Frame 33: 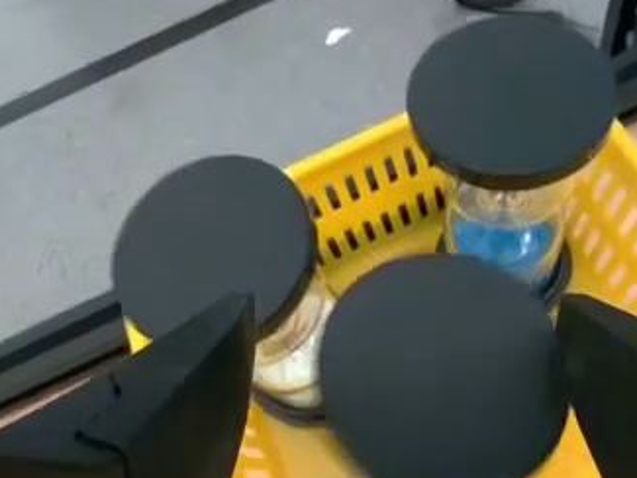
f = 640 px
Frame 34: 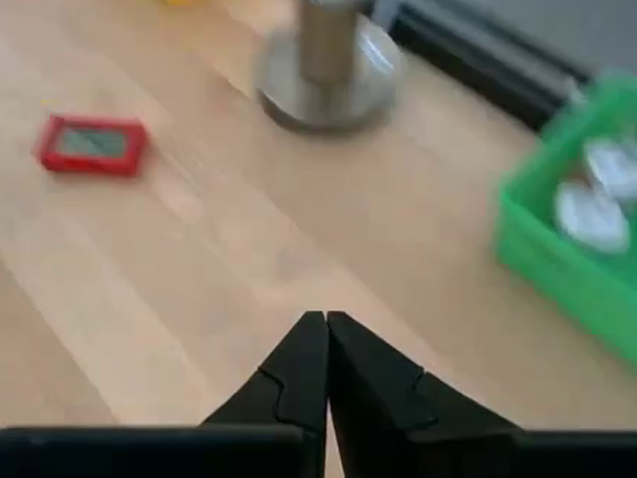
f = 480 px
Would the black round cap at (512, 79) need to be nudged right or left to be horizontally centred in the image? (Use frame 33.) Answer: left
